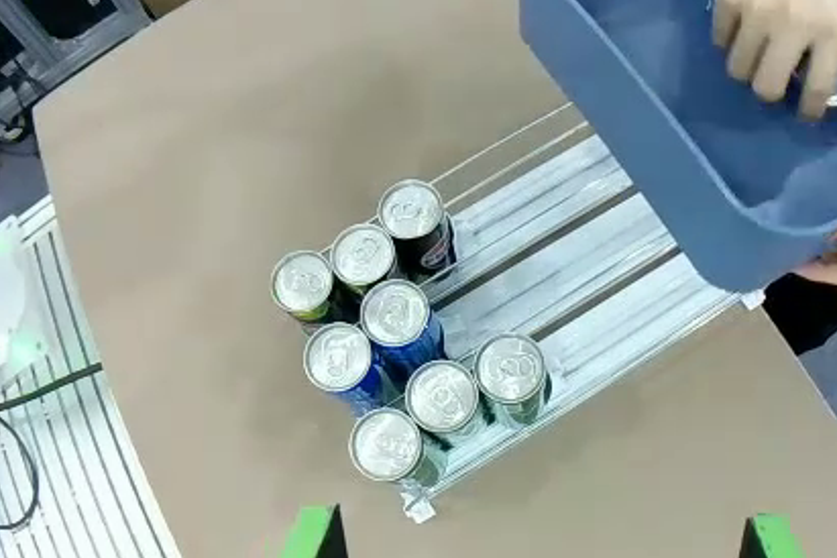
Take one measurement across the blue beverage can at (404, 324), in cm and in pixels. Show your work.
Real size ≈ 4.9 cm
Edge pixels: (373, 343), (431, 309)
Size in pixels = √((431 - 373)² + (343 - 309)²) = 67 px
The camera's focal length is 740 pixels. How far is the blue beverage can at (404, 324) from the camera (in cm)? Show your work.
Depth = focal length × real size / size in pixels = 740 × 4.9 / 67 = 54.1 cm
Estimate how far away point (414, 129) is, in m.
0.736
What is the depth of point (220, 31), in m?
0.784
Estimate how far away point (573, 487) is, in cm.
63.4
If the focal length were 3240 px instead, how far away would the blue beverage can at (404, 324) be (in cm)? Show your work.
Depth = focal length × real size / size in pixels = 3240 × 4.9 / 67 = 237.0 cm
